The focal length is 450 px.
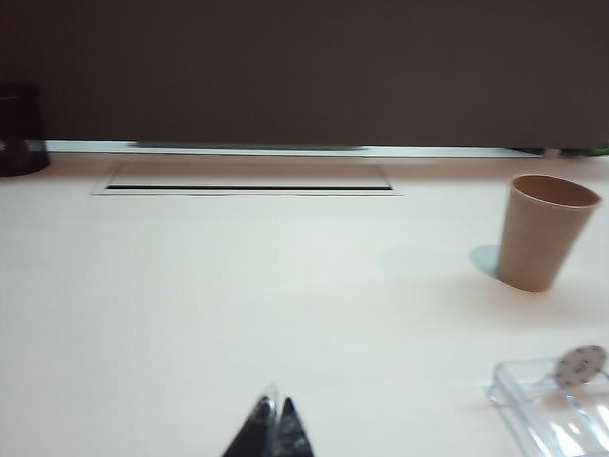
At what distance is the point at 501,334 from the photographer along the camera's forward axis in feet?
1.184

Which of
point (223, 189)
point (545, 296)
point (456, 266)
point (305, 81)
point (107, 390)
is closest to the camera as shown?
point (107, 390)

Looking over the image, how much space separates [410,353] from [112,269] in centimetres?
27.3

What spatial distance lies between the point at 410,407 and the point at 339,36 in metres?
0.505

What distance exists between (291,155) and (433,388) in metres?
0.484

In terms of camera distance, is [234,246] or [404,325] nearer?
[404,325]

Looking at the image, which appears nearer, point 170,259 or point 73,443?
point 73,443

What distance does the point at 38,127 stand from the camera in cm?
61.2

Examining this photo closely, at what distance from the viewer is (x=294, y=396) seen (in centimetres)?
30.0

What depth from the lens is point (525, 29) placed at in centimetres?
64.8

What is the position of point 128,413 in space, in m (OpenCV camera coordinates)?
(-0.108, 0.114, 0.285)

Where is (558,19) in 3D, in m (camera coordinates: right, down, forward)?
(0.362, -0.298, 0.645)

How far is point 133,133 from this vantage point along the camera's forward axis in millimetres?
668

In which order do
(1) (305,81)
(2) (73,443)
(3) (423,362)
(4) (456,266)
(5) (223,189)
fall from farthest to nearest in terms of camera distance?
1. (1) (305,81)
2. (5) (223,189)
3. (4) (456,266)
4. (3) (423,362)
5. (2) (73,443)

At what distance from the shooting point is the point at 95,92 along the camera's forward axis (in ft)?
2.087

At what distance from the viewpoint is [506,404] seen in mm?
298

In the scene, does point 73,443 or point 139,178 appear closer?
point 73,443

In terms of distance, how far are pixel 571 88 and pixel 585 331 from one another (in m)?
0.483

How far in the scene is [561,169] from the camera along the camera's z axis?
723 millimetres

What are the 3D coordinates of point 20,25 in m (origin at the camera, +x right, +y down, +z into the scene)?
(-0.356, -0.255, 0.587)

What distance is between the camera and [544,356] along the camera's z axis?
0.341m

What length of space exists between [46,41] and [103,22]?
77mm

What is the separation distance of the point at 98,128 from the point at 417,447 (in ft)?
1.956
